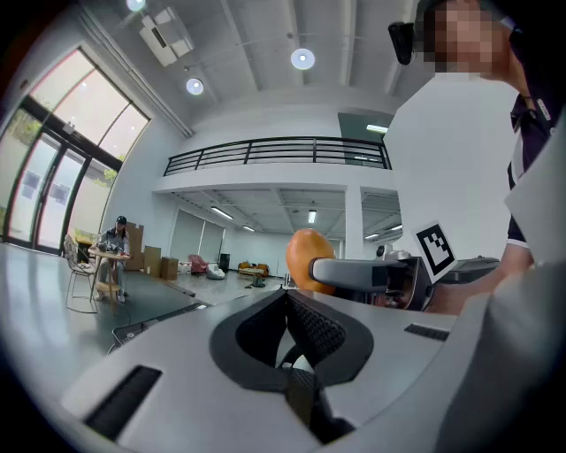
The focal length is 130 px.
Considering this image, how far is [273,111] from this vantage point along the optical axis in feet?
9.995

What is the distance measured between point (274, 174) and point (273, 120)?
1.969 m

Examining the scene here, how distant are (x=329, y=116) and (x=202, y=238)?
254.37 inches

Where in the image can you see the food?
(303, 255)

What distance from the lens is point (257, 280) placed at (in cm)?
491.2

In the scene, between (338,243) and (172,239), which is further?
(338,243)

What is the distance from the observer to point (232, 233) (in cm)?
728.1

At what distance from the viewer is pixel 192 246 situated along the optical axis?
4.834 m

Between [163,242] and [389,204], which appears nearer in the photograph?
[389,204]

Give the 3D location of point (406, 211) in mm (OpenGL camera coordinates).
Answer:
(1942, 231, -1687)

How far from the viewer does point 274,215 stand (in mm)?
4925

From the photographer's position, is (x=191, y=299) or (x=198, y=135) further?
(x=198, y=135)

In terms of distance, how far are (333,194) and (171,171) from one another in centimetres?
466.0

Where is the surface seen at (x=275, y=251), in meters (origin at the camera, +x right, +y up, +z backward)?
(-0.455, -1.358, -6.817)

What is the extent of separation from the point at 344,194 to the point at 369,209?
114.0 cm

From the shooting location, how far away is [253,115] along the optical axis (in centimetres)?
312.9

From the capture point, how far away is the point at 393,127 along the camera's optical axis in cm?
178.1

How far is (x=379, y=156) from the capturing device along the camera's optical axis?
2289mm
